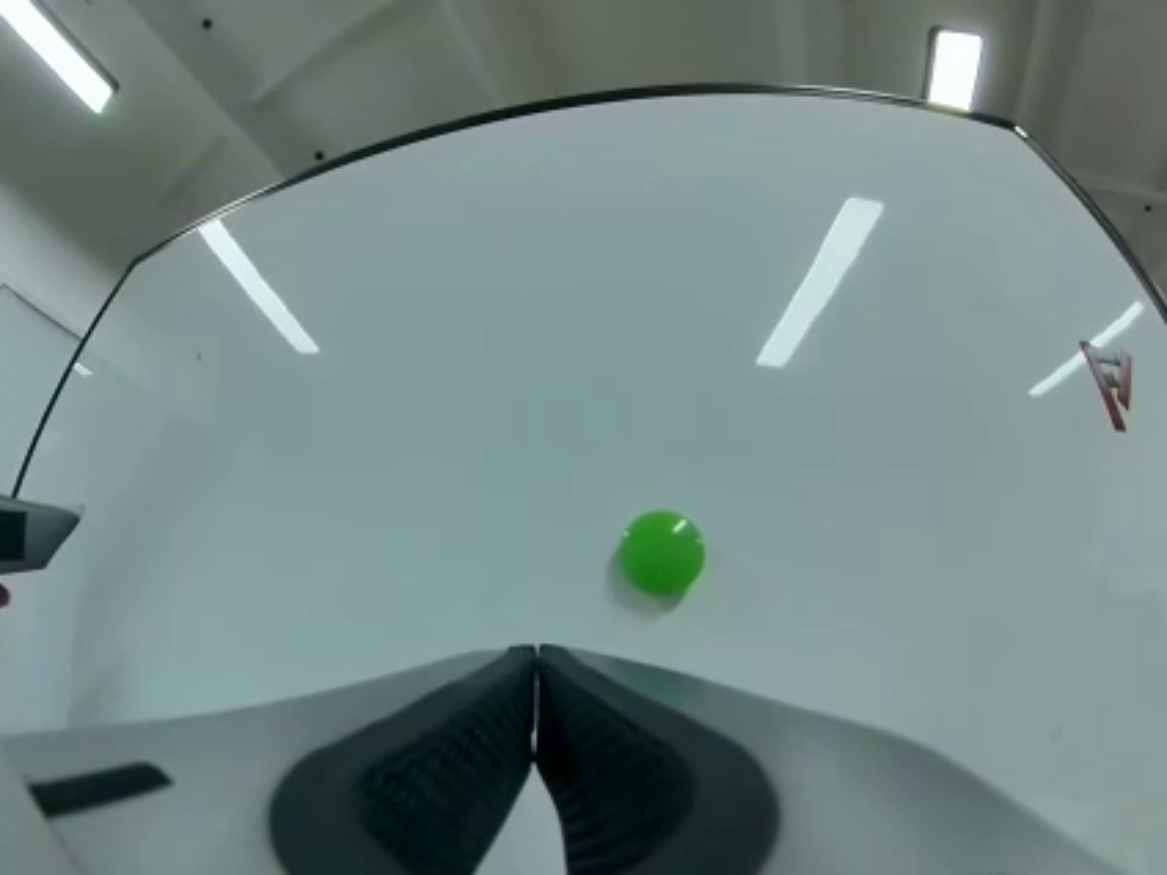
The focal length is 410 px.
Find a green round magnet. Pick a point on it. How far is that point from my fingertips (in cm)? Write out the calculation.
Where the fingertips would meet: pixel (507, 634), depth ~ 10.7 cm
Green round magnet: pixel (664, 554), depth ~ 14.5 cm
Ahead = object depth - fingertip depth = 14.5 - 10.7 = 3.8 cm
Right of the fingertips ~ 5.5 cm
Down from the fingertips ~ -1.1 cm
Straight-line distance = sqrt(ahead**2 + right**2 + down**2) = sqrt(3.8**2 + 5.5**2 + (-1.1)**2) = 6.8 cm
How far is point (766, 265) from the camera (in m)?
0.195
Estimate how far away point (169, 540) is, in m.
0.206
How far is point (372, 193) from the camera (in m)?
0.332
